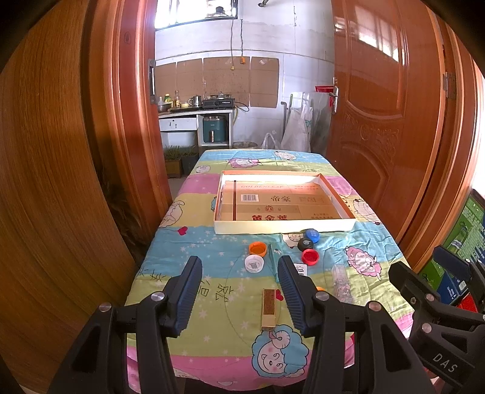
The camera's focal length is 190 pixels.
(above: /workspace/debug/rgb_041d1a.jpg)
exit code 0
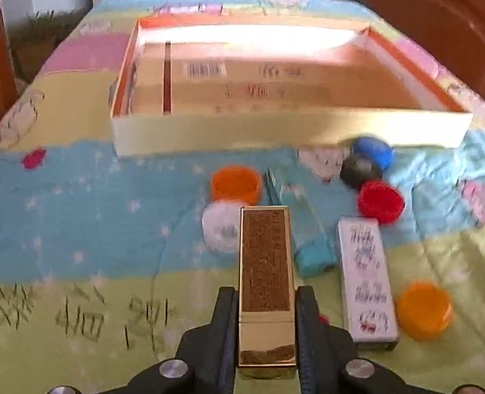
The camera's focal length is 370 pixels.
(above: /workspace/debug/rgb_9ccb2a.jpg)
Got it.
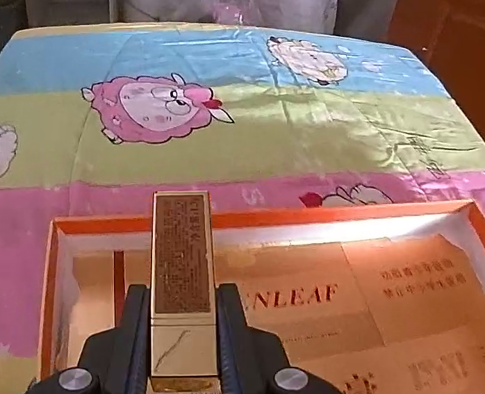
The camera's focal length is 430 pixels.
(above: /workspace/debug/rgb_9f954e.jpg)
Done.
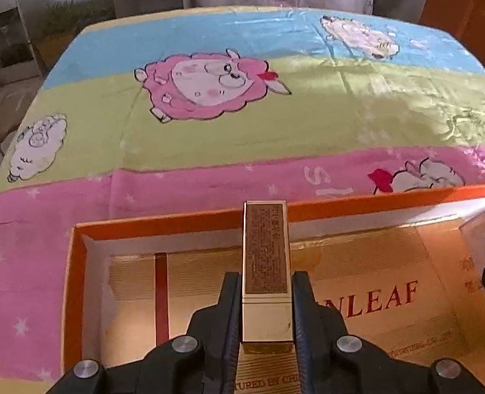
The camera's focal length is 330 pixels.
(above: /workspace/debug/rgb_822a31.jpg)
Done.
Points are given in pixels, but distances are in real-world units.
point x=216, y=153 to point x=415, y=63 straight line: 25.8 centimeters
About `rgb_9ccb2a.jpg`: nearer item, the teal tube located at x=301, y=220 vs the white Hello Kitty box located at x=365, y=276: The white Hello Kitty box
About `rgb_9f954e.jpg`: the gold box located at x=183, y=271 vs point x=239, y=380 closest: Point x=239, y=380
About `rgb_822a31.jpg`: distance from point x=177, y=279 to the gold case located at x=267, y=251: 6.1 centimeters
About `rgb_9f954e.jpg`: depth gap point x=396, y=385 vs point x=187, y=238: 9.8 centimeters
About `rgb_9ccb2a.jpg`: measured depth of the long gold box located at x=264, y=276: 11.5 centimeters
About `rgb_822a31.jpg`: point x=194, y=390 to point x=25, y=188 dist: 20.0 centimeters
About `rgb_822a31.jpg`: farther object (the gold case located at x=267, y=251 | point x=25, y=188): Point x=25, y=188
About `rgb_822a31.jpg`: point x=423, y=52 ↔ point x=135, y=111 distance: 33.5 centimeters
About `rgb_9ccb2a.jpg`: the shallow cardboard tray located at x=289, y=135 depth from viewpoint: 26.3 centimeters
